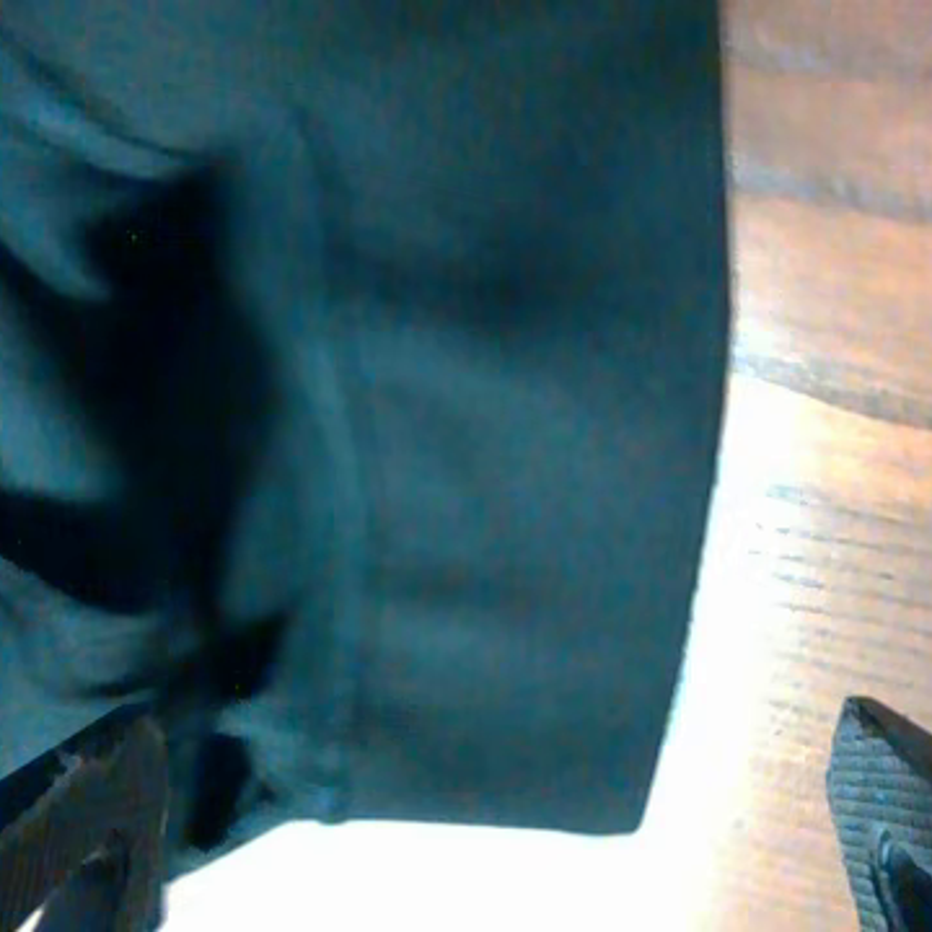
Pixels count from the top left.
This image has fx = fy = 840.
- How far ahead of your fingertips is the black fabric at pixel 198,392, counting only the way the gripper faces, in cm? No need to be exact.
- That'd be 7 centimetres.
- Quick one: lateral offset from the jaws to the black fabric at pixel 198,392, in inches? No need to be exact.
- Estimate: 2 inches left.
